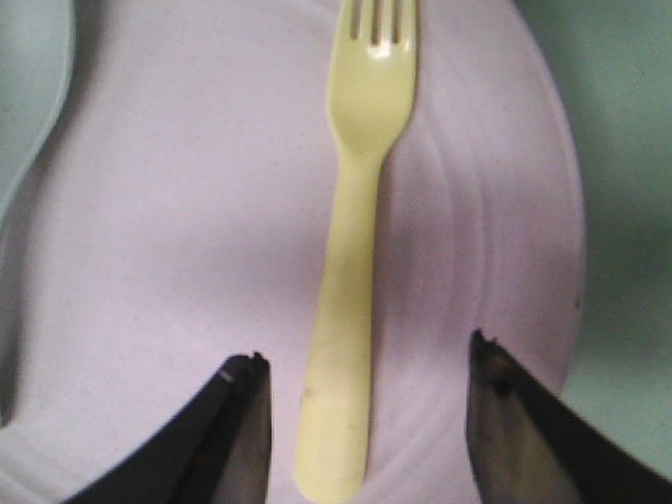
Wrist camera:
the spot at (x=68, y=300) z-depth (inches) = 8
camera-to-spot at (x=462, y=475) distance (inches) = 7
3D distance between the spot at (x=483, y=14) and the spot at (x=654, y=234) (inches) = 3
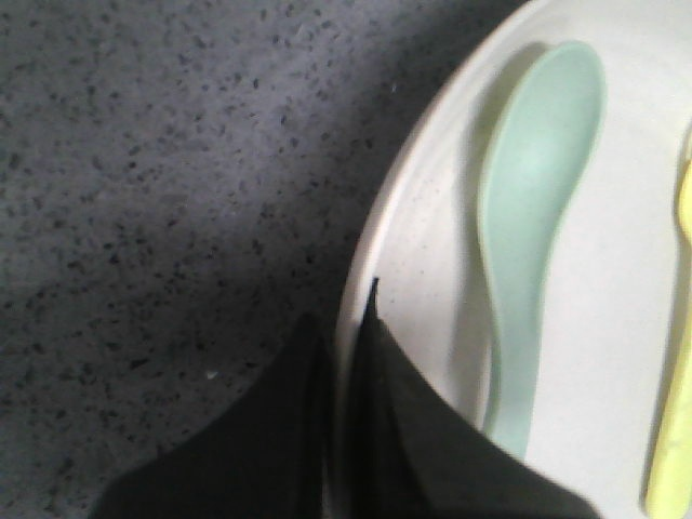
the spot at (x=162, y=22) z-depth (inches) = 5
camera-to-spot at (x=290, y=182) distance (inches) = 6
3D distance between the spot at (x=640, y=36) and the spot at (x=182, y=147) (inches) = 6
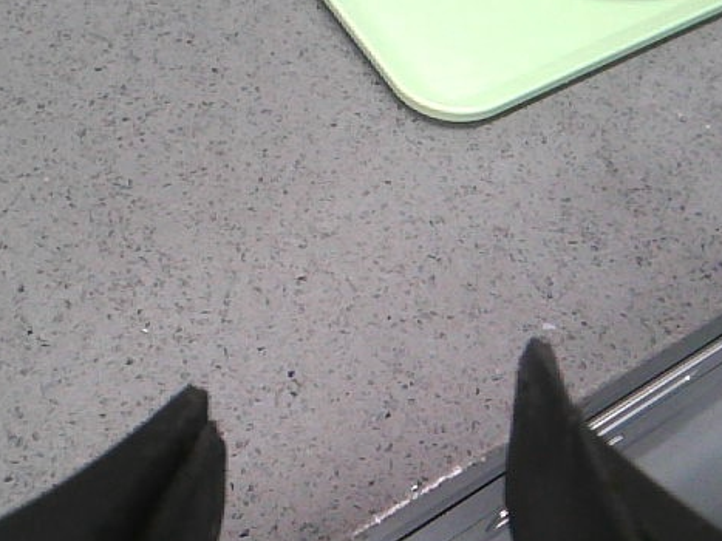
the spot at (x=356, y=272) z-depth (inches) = 12
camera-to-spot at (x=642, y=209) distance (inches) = 13
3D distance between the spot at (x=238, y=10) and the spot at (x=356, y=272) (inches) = 6
